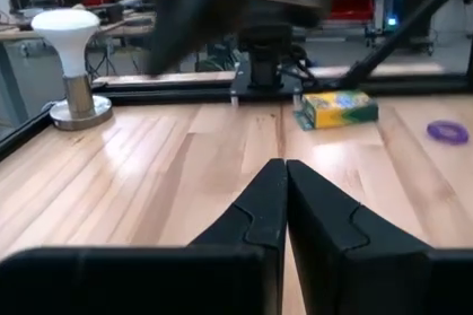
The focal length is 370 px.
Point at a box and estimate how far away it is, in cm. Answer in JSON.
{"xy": [332, 110], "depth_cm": 53.1}
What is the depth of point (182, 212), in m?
0.380
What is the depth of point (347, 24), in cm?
371.7
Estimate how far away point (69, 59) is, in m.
0.567
